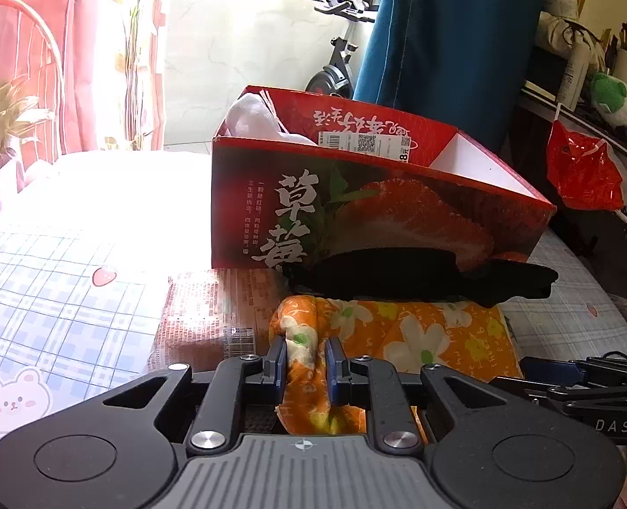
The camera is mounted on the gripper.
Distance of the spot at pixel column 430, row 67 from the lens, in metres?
0.466 m

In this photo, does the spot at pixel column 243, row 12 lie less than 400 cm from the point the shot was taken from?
yes

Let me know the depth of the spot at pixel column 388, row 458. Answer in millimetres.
53 mm

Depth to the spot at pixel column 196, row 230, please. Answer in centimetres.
32.8 cm

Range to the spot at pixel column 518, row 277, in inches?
9.3 in

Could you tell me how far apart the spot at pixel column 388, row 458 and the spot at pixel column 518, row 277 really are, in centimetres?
24.2 cm

